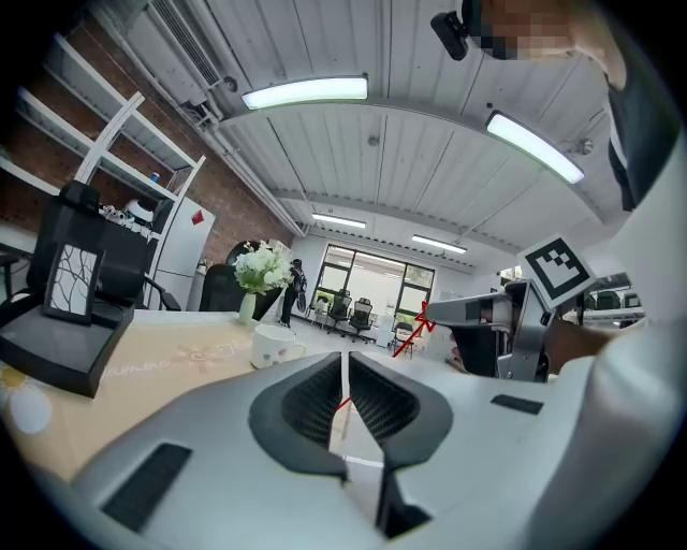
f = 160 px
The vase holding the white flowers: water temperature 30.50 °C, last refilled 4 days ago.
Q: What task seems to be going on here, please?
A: Someone appears to be using hand-held grippers at a table, perhaps to handle the objects on it.
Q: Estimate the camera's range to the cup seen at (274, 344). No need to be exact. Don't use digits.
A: one foot
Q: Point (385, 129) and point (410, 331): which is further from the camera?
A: point (410, 331)
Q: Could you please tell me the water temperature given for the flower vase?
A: The water temperature given for the vase is 30.50 °C.
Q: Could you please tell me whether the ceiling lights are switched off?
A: No, they are on.
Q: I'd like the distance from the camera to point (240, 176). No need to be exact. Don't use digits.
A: eight feet
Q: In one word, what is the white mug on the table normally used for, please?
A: Drinking
